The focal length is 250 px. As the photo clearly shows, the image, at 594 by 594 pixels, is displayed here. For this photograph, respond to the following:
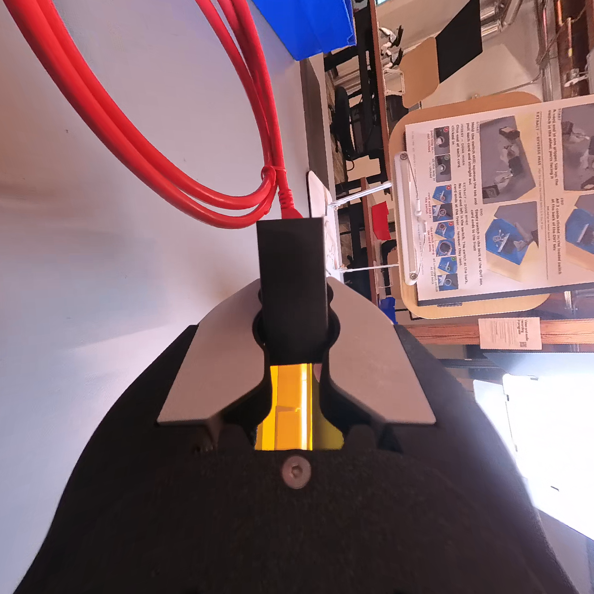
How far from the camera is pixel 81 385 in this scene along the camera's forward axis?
0.118 m

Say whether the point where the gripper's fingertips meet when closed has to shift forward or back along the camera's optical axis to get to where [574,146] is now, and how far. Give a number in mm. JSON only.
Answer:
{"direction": "forward", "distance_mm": 239}

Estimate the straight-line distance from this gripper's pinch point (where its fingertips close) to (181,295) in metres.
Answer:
0.087

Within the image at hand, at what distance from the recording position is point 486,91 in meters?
3.797

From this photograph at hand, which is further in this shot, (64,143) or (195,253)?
(195,253)

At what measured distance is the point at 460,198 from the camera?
0.404 meters

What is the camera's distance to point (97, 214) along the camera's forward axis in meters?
0.131

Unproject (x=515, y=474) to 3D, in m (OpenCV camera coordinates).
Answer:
(0.046, 0.038, 0.053)

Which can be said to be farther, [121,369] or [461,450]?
[121,369]

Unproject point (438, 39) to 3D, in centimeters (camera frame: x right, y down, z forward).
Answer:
(89.8, -163.4, 158.1)

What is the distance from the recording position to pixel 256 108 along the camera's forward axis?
14.2 cm

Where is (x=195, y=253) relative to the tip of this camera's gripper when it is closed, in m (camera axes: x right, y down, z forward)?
(-0.077, -0.025, 0.046)

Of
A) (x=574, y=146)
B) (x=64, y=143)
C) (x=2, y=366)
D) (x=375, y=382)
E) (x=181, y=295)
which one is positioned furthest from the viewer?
(x=574, y=146)

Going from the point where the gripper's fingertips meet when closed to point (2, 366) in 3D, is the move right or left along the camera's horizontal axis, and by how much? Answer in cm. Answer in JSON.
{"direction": "left", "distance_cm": 11.3}

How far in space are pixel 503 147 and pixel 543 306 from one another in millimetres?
4326

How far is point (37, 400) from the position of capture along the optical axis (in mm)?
104

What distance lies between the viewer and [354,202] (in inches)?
163.46

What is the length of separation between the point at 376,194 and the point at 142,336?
150.84 inches

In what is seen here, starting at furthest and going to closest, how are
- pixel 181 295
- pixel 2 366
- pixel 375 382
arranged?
pixel 181 295, pixel 2 366, pixel 375 382

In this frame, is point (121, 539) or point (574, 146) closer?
point (121, 539)

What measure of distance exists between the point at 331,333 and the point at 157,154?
87 millimetres

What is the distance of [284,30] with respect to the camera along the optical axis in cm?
36.0

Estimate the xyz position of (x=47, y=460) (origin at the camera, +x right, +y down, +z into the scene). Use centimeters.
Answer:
(-10.5, 6.9, 10.5)

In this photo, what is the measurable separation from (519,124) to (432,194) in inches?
6.32

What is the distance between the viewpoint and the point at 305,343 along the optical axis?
0.090 m

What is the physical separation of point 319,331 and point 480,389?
0.651 metres

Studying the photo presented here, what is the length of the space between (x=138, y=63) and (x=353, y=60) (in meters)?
6.014
